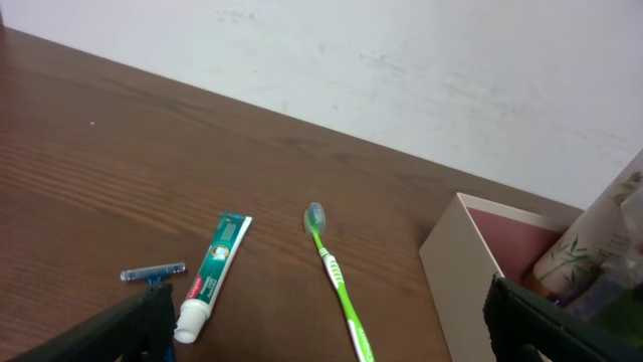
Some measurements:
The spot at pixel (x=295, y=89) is 52 mm above the work surface.
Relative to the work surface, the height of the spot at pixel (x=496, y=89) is 163 mm.
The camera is 242 mm above the work surface.
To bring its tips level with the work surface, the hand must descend 165 mm.
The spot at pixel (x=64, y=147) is 0 mm above the work surface.
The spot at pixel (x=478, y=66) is 187 mm above the work surface.
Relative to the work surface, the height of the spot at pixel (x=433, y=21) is 227 mm.
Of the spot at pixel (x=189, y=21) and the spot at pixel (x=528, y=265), the spot at pixel (x=189, y=21) is higher.
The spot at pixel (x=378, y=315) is 0 mm above the work surface.
